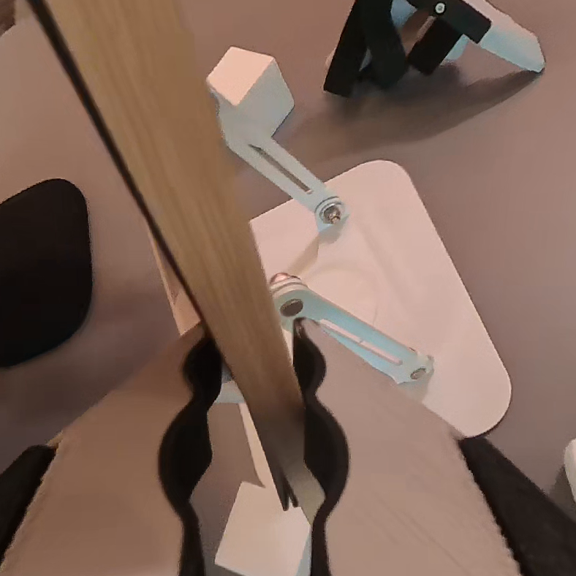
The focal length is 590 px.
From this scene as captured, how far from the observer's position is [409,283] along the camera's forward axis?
40.9cm

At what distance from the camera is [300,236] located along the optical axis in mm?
465

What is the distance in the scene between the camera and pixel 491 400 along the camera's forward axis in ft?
1.149

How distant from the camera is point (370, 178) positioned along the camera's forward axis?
1.530 feet

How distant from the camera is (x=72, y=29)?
70mm

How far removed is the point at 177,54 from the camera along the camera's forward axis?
0.077 m
